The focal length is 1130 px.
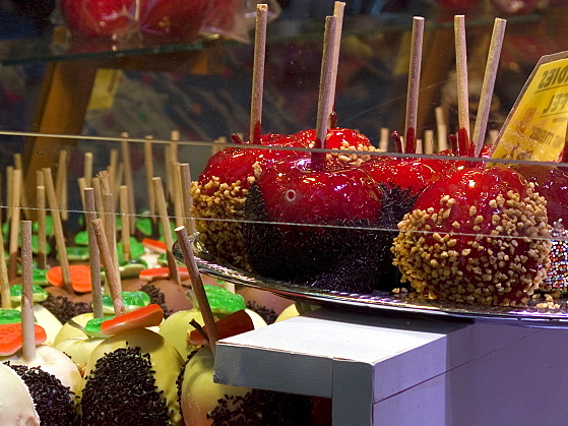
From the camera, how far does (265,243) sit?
916mm

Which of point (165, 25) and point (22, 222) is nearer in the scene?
point (22, 222)

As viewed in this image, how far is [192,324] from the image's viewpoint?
104 cm

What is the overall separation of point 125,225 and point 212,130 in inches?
17.8

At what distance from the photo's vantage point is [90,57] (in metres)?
1.18

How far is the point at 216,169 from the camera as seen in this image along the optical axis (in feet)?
2.94

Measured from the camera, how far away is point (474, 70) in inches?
40.0

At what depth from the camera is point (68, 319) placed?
1336 mm

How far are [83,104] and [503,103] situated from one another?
39cm

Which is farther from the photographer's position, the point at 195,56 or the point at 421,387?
the point at 195,56

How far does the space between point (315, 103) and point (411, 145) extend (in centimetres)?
14

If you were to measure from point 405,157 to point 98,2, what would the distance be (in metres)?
0.53

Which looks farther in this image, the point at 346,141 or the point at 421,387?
the point at 346,141

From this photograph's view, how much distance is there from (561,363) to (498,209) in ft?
0.80

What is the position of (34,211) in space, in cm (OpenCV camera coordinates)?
(-24, 0, 110)

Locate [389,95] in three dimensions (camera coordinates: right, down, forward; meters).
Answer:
(0.11, -0.12, 1.19)

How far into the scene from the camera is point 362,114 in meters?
1.18

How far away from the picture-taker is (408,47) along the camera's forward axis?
1.17m

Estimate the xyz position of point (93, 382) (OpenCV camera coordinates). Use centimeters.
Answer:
(-17, 15, 102)

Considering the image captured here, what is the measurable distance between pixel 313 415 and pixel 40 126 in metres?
0.42

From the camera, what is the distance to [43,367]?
1.04 metres

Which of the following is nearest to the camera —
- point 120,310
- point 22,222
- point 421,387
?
point 421,387

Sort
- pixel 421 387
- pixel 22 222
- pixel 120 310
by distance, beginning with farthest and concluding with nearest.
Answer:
pixel 120 310
pixel 22 222
pixel 421 387
